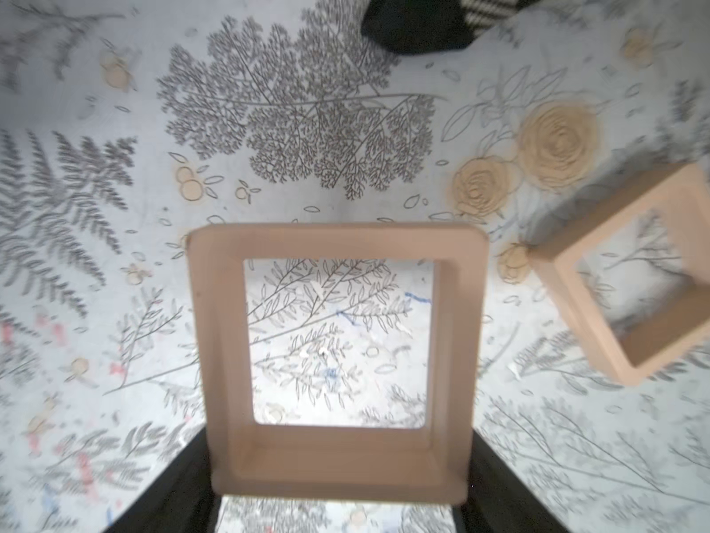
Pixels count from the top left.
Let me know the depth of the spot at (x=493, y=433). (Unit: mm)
around 168 mm

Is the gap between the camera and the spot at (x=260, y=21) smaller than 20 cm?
yes

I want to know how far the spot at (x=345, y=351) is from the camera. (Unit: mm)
around 158 mm

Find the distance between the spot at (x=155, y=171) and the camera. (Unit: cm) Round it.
around 14 cm

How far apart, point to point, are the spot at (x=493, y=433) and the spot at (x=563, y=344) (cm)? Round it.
around 6 cm

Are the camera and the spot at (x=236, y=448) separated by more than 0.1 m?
no

